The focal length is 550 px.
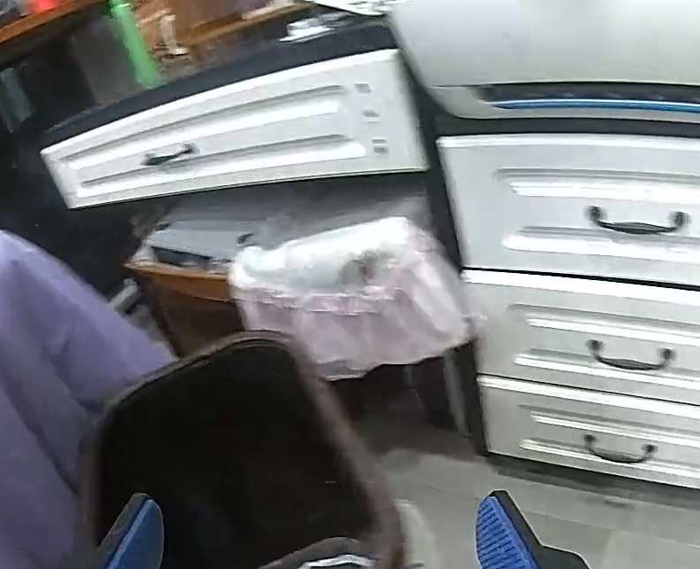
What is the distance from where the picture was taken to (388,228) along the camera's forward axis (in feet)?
2.271

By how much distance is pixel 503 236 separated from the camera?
62.4cm

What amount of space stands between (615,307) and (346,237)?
0.354 meters

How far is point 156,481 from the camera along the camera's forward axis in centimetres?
47.8

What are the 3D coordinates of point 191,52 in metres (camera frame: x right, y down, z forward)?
(-0.268, -0.414, 0.870)

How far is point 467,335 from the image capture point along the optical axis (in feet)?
2.294

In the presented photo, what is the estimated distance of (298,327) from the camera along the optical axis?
0.828 m

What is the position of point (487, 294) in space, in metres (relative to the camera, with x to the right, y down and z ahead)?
(0.174, 0.010, 0.675)

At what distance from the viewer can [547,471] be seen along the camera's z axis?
0.857 metres

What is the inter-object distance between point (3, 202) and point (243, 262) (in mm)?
1242

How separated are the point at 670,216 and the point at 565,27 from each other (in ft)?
0.745

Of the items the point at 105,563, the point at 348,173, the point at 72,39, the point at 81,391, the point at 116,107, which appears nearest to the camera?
the point at 105,563

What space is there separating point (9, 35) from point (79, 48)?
517mm

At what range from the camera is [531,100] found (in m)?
0.503

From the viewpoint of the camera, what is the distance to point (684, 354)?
570 millimetres

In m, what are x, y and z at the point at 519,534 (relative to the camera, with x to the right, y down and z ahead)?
(0.034, 0.048, 0.094)

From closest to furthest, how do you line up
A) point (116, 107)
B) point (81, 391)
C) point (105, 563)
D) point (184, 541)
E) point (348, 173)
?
point (105, 563), point (81, 391), point (184, 541), point (348, 173), point (116, 107)

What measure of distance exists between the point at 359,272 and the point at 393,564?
0.483 metres

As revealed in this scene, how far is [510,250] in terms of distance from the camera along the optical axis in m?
0.631

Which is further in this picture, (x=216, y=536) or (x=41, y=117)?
(x=41, y=117)

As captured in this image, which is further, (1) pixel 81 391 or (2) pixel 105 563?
(1) pixel 81 391

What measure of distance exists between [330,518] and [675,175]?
1.729 ft

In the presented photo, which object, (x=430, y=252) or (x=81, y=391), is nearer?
(x=81, y=391)
